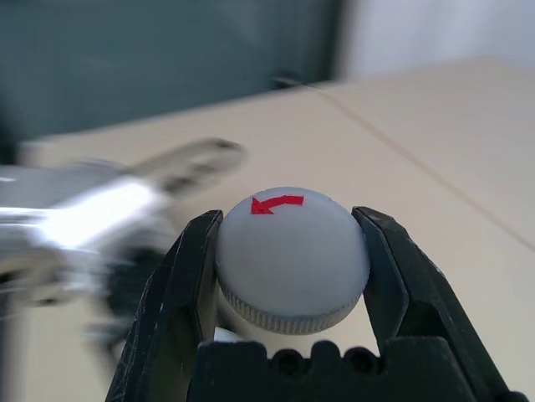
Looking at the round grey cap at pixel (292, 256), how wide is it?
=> The physical width of the round grey cap at pixel (292, 256) comes out to 4.8 centimeters.
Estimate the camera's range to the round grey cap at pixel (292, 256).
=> From where the picture was taken, the round grey cap at pixel (292, 256) is about 10.6 centimeters away.
